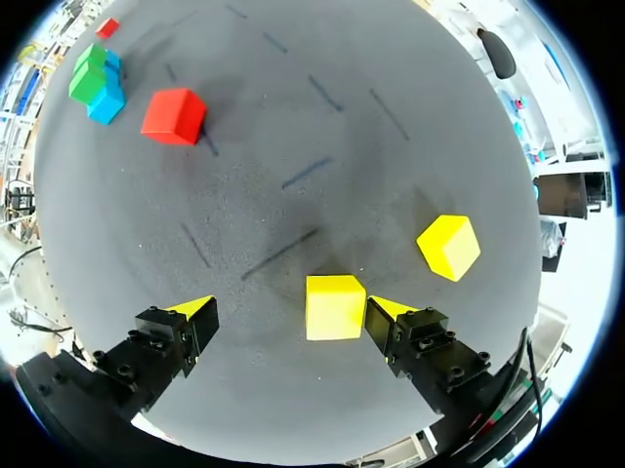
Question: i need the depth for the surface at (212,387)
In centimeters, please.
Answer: 14.2 cm

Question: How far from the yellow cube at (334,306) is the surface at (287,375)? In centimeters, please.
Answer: 9.5 cm

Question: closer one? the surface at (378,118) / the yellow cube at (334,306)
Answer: The yellow cube at (334,306)

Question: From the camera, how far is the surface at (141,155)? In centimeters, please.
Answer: 12.2 cm

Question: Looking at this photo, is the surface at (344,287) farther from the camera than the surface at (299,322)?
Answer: No

